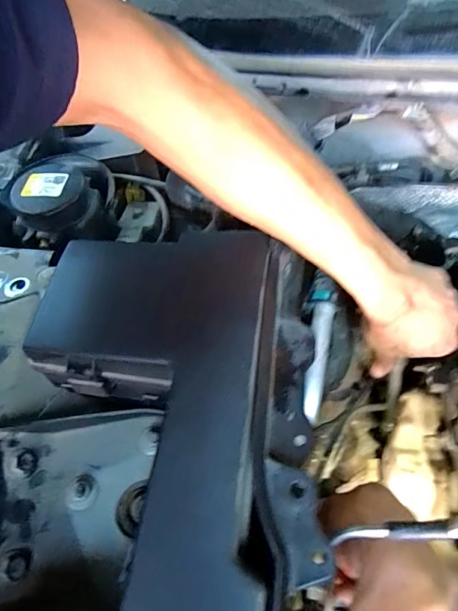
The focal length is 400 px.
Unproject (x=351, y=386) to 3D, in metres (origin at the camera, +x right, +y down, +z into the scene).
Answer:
(0.180, 0.119, 0.589)

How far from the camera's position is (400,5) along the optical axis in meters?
0.381

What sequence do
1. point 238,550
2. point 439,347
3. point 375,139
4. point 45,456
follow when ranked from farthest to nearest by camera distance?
point 375,139, point 439,347, point 45,456, point 238,550

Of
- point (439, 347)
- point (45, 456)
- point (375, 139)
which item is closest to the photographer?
point (45, 456)

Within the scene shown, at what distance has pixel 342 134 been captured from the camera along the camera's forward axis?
477 millimetres

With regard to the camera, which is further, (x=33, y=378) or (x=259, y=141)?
(x=33, y=378)

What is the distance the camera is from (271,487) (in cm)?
23.9

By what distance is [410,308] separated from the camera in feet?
1.035

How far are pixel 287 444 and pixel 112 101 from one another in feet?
0.773

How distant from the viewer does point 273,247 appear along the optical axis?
0.302 m

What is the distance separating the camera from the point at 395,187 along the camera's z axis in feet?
1.627

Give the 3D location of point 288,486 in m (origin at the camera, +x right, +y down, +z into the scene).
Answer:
(0.035, 0.108, 0.241)

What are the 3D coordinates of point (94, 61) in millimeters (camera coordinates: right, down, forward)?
(-68, -124, 201)

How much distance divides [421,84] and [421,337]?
0.249 m

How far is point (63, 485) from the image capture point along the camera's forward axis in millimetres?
308

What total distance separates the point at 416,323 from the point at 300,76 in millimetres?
280

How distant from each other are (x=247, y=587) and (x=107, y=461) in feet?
0.523

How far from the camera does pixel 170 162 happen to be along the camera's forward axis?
0.248 metres

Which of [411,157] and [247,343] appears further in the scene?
[411,157]

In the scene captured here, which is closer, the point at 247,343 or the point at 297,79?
the point at 247,343

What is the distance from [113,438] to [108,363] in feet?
0.275

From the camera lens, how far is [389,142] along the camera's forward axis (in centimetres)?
47.6

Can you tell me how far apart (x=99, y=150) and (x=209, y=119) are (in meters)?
0.347
